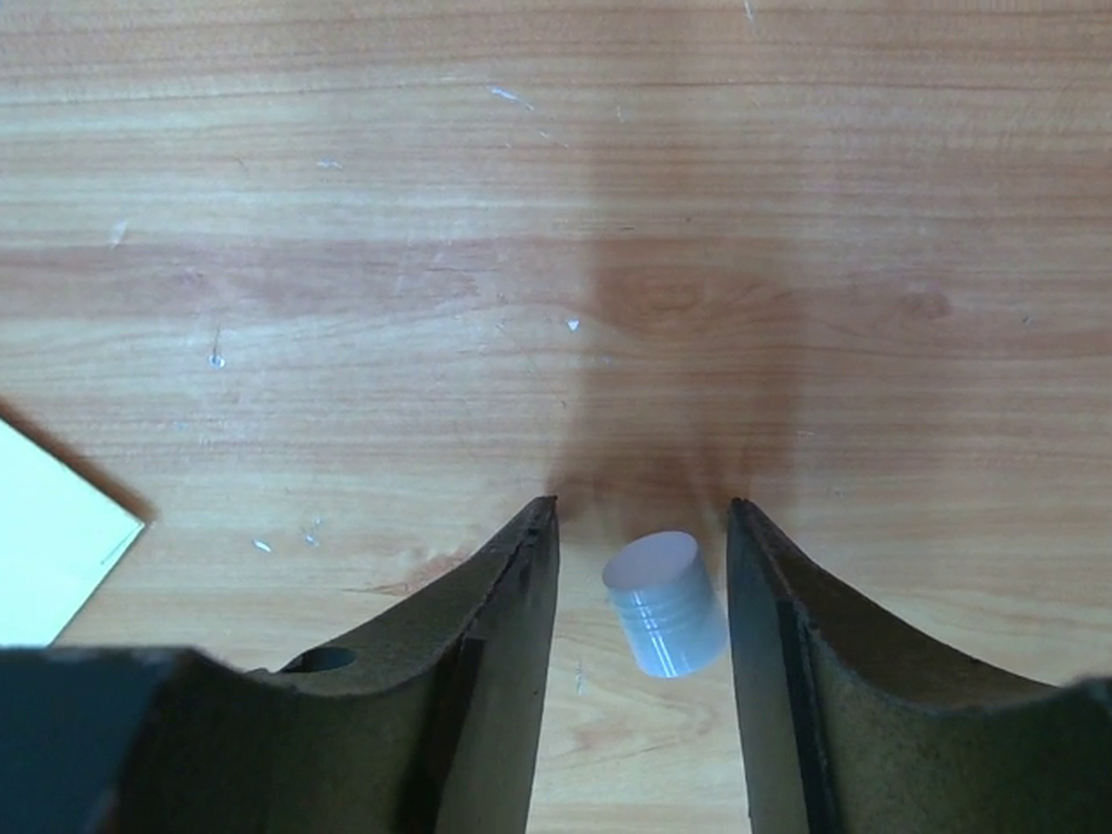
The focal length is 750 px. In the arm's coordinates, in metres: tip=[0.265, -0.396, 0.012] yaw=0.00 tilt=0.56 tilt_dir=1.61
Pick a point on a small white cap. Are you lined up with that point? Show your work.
Small white cap: at (662, 595)
Spot straight below the gripper: (641, 507)
Error right in the picture ~ 0.004 m
Error up in the picture ~ -0.010 m
Picture right, in the arm's axes = (cos(yaw), sin(yaw)) = (cos(0.00), sin(0.00)) = (1.000, 0.000)
Picture up, in the arm's axes = (-sin(yaw), cos(yaw)) = (0.000, 1.000)
Move = error right * picture right + error up * picture up = 0.004 * (1.000, 0.000) + (-0.010) * (0.000, 1.000) = (0.004, -0.010) m
New position = tip + move = (0.265, -0.396) + (0.004, -0.010) = (0.269, -0.406) m
Distance to move = sqrt(0.004**2 + (-0.010)**2) = 0.011 m
Lined up (within 0.02 m)? 0.011 < 0.02, so yes
